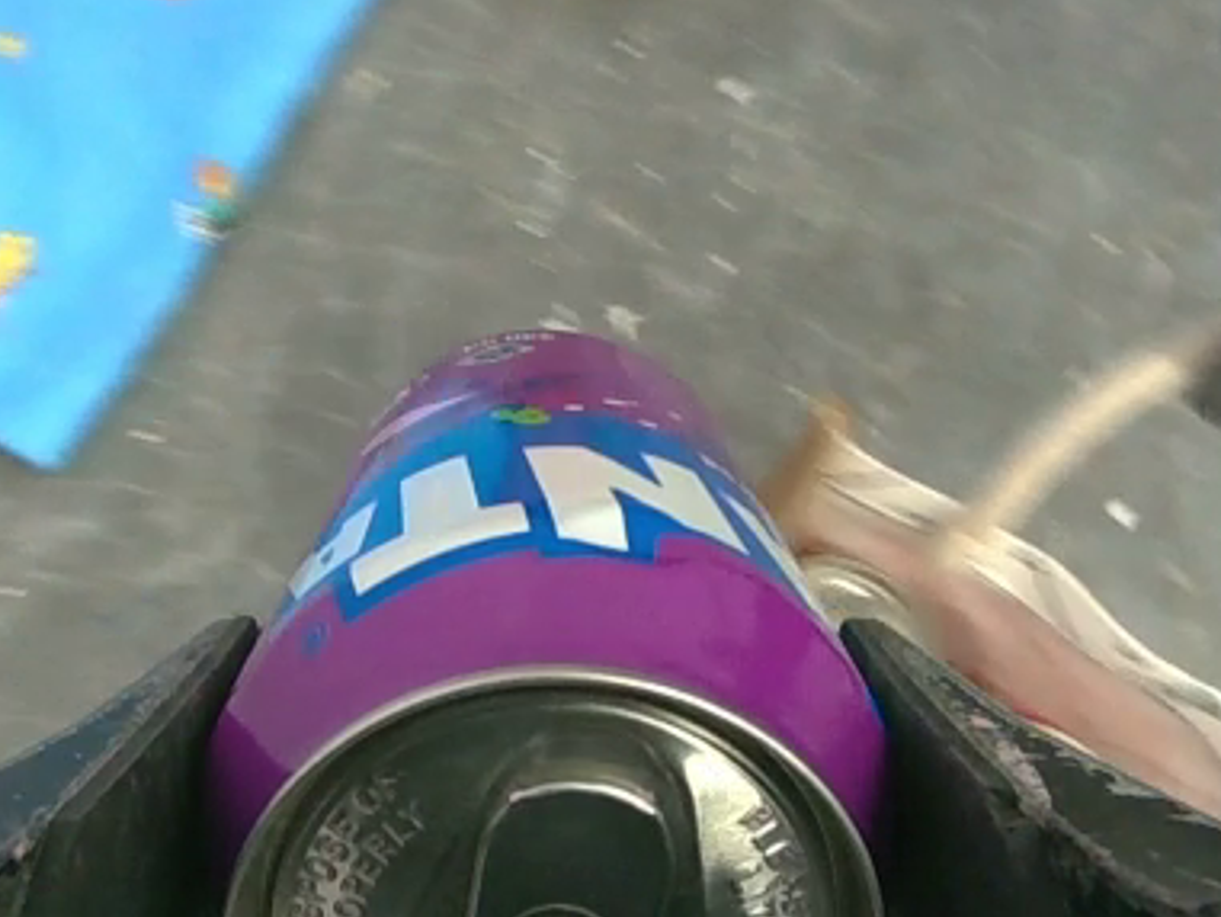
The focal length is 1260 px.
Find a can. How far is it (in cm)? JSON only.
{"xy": [546, 751], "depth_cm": 9.6}
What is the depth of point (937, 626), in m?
0.354
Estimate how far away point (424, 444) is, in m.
0.139
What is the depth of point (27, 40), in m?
0.488
